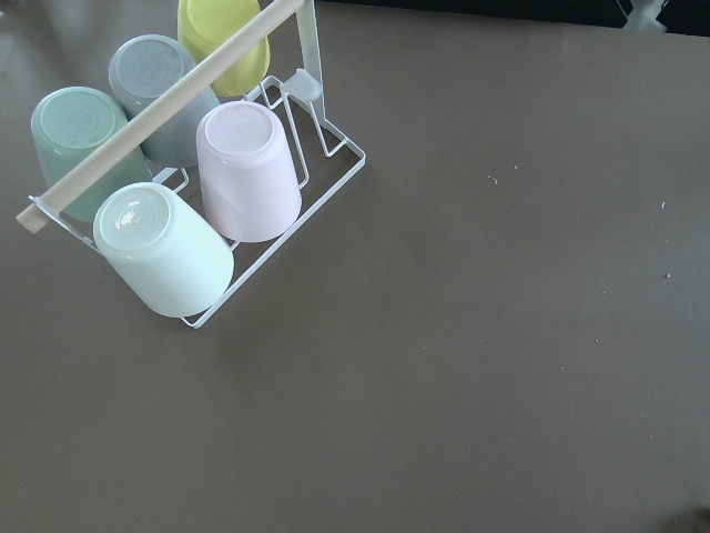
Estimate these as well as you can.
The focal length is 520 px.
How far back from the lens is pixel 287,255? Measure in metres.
Its depth is about 0.477 m.
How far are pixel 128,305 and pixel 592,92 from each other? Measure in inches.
The distance is about 19.7 in.
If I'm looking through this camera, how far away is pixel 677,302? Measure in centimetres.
Depth: 47.6 cm.
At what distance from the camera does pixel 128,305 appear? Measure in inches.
That's 18.1 in.
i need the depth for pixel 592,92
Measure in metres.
Pixel 592,92 sits about 0.532 m away.
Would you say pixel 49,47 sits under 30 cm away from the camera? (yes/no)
No.
